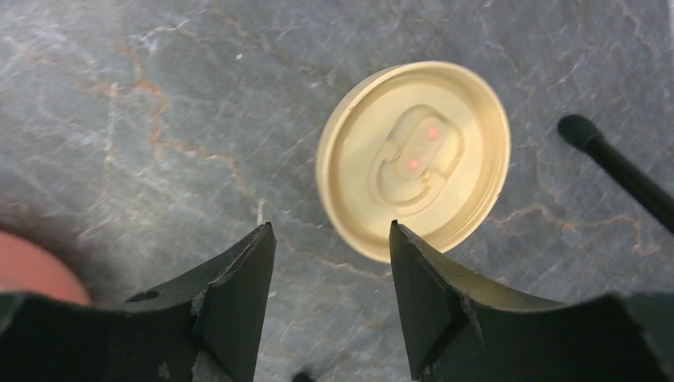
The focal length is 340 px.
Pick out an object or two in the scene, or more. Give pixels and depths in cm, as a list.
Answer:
- round lid (413, 159): 20.3 cm

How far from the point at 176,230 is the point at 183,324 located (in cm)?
13.8

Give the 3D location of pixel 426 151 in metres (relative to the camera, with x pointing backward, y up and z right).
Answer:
(-0.203, 0.024, 0.054)

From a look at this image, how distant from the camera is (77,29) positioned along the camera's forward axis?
146mm

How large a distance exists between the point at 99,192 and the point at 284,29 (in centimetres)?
12.2

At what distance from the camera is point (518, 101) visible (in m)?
0.22

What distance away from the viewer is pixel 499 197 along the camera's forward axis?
243mm

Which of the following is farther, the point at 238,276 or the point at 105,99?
the point at 105,99

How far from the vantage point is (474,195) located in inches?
8.53

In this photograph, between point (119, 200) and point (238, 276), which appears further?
point (119, 200)

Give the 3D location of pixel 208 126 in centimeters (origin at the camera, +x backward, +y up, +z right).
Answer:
(-17.3, 3.3, -6.4)

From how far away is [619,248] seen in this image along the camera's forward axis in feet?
0.98

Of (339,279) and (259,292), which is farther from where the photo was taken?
(339,279)

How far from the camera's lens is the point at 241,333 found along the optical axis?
0.10 m

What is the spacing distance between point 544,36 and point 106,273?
290 millimetres

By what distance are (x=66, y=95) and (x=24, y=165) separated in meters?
0.04

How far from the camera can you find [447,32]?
19.2cm

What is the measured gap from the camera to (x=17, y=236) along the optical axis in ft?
0.54
